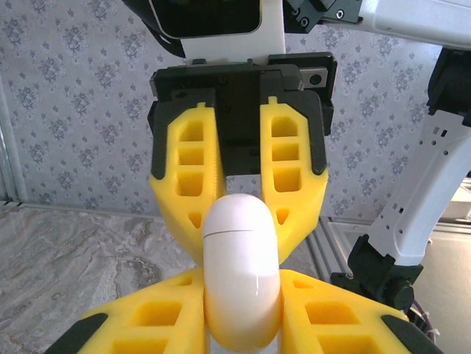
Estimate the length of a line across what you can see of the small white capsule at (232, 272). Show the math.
True span ~ 2.0 cm
Endpoints: (203, 274), (278, 271)
Span in the image = sqrt((278 - 203)**2 + (274 - 271)**2) = 75 px
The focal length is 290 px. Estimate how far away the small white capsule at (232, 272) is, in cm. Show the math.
Distance from the camera = focal length * true span / span in the image = 290 * 2.0 / 75 = 7.7 cm
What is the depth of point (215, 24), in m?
0.122
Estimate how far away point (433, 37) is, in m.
0.257
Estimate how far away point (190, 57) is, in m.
0.144
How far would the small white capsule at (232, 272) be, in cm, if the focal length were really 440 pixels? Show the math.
Distance from the camera = focal length * true span / span in the image = 440 * 2.0 / 75 = 11.7 cm
